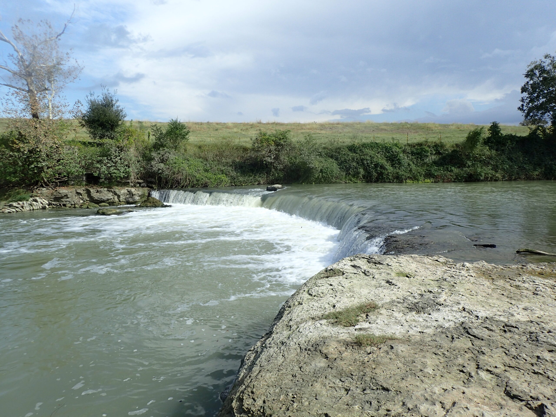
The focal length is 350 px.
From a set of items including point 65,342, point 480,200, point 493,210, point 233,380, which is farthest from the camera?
point 480,200

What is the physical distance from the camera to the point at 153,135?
2733 cm

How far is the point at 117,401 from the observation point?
349cm

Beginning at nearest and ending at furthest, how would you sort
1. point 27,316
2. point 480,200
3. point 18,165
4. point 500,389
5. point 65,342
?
point 500,389
point 65,342
point 27,316
point 480,200
point 18,165

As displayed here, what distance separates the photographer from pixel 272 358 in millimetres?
2855

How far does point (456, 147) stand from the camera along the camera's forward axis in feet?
91.7

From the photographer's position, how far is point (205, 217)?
50.0 feet

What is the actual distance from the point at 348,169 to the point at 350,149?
2118mm

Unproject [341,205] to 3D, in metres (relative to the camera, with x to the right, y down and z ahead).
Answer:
(2.38, -0.12, 13.05)

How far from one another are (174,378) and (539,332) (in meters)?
3.55

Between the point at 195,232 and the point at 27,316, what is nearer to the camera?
the point at 27,316

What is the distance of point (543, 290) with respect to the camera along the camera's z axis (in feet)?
12.7

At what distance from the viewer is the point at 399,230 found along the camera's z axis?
835 cm

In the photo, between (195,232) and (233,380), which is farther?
(195,232)

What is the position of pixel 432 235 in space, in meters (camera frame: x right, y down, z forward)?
(3.38, 0.60, 7.59)

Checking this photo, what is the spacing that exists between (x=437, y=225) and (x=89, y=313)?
7.88 meters

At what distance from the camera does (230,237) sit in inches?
433

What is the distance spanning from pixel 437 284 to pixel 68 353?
468cm

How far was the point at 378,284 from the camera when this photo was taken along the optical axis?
4156 millimetres

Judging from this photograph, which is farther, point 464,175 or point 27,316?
point 464,175

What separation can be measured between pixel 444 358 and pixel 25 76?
29121 mm

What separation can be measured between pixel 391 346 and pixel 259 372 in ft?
3.48

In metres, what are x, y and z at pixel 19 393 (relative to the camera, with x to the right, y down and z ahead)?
(-2.75, 1.97, 3.70)
